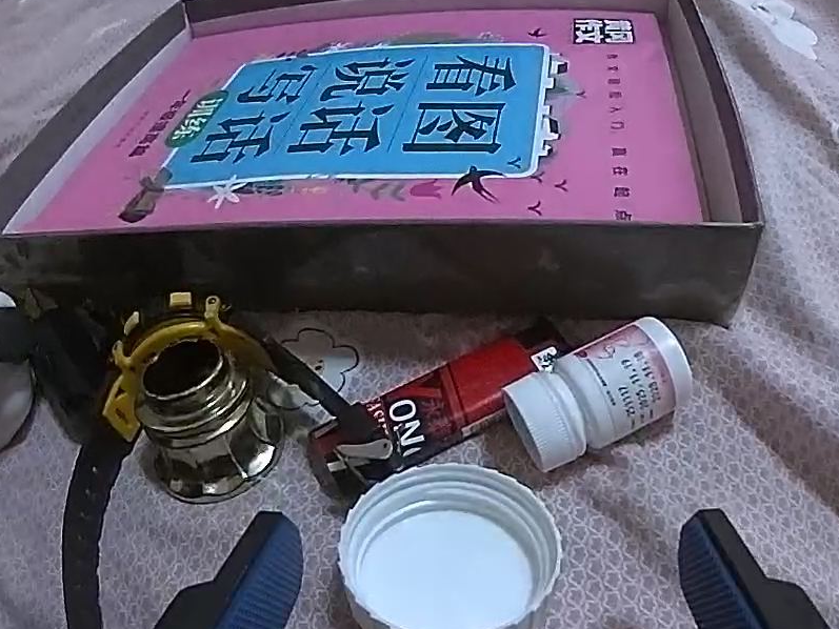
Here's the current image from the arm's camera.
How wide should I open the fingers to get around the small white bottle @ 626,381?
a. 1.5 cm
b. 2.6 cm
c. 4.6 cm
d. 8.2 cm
b.
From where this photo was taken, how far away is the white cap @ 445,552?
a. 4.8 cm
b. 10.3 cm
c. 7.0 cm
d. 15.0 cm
d.
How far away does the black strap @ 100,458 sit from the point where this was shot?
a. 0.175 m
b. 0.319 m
a.
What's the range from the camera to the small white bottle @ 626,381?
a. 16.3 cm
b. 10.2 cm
a.
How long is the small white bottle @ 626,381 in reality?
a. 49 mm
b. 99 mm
a.
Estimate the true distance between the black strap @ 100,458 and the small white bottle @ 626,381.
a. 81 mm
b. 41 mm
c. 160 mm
c.
